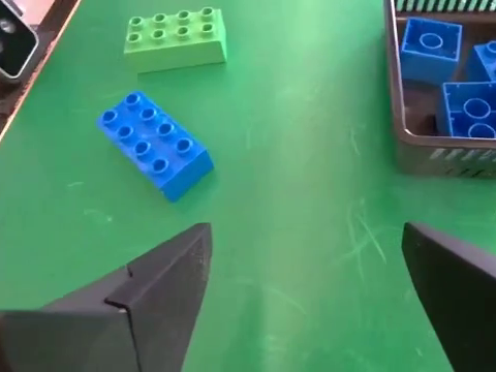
Bucketing x into two bins where bin 0 is the left half, which does the blue block at <163, 150> fall in, column 1 or column 0?
Answer: column 0
If you covered the half of the photo that does show the blue block at <163, 150>, which half would stay visible, left or right?
Answer: right
